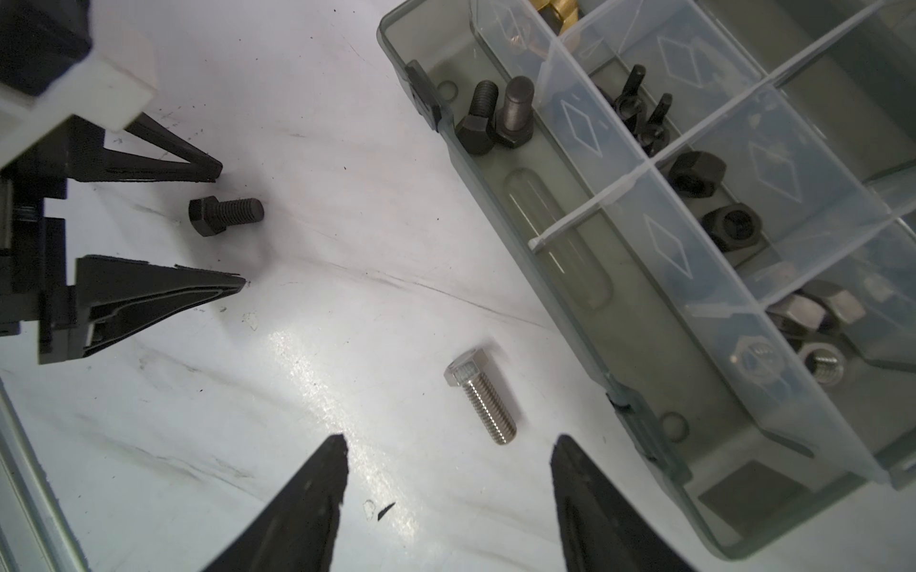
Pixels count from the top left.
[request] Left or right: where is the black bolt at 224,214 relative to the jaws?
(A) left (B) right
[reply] (A)
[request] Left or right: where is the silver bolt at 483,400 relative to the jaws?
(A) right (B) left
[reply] (A)
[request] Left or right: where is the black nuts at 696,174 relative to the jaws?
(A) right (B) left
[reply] (A)
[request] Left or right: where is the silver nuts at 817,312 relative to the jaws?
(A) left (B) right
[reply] (B)
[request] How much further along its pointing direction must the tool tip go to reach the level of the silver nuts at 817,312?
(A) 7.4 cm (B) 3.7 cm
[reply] (A)
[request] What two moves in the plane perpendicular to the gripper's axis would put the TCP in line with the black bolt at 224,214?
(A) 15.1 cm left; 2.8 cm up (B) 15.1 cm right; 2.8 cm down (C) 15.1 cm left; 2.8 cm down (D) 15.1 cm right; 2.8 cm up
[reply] (A)
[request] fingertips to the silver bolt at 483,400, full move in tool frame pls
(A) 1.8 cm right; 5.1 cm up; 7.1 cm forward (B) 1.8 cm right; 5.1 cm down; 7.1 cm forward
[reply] (B)
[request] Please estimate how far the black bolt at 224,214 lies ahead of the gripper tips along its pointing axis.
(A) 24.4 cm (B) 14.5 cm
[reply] (B)
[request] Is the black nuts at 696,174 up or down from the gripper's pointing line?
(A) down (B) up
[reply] (B)
